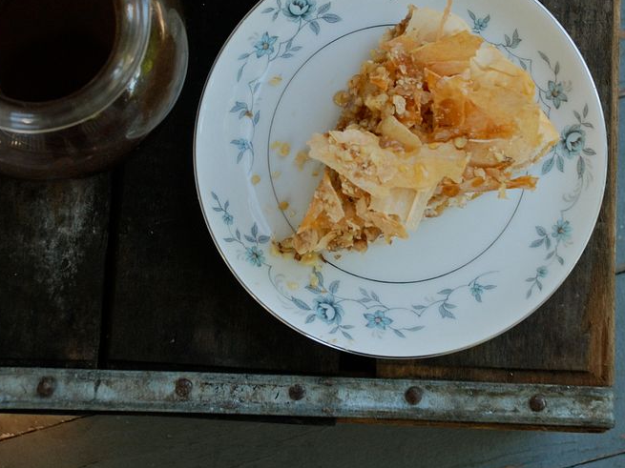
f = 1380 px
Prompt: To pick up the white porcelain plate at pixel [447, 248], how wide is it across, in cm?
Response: 16.5 centimetres.

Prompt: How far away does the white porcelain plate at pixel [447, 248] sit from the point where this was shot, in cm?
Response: 55.5 centimetres.

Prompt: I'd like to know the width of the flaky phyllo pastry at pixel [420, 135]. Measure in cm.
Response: 6.6 centimetres.

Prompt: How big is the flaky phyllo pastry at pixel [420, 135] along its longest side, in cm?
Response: 11.3 centimetres.

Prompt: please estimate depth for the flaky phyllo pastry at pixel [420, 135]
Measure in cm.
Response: 53.7 centimetres.

